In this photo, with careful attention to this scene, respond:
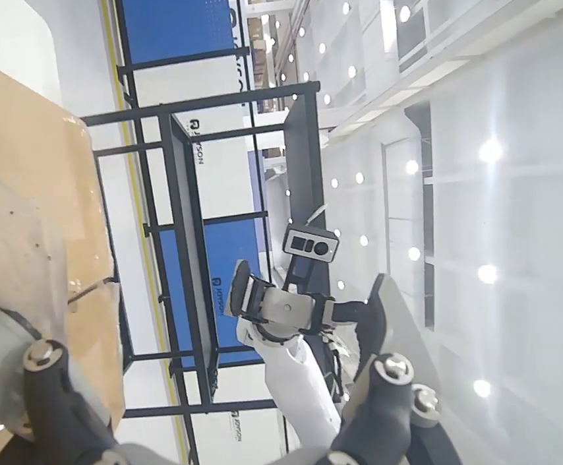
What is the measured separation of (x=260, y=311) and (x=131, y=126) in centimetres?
289.6

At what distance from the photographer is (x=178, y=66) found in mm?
2748

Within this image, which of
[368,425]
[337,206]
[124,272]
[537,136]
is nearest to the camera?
[368,425]

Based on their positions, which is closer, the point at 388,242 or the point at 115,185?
the point at 115,185

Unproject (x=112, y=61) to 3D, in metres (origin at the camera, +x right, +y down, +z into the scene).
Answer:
(-1.431, -1.477, 2.593)

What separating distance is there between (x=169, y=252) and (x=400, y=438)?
2985mm

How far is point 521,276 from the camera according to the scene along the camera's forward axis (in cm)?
437.5

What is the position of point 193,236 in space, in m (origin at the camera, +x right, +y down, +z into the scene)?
(-0.257, 0.010, 0.908)

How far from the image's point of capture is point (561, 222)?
3997mm

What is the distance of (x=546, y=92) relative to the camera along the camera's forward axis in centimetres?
395.4

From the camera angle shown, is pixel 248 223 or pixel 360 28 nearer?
pixel 248 223

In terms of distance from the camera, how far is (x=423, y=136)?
4.818 metres

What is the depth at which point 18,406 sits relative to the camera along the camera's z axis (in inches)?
2.58

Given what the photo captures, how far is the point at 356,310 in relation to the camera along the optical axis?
0.318 meters

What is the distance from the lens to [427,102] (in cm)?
482.0

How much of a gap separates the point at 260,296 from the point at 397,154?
5.236m

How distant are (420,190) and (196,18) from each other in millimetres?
3690

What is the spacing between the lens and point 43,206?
0.157 m

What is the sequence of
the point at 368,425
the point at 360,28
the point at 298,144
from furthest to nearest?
the point at 360,28 → the point at 298,144 → the point at 368,425

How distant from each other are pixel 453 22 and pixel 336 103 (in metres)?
1.740

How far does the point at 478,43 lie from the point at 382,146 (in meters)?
1.720

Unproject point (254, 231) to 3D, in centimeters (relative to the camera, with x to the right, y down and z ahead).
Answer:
(-25.1, -1.2, 293.2)

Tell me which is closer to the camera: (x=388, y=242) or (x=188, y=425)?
(x=188, y=425)
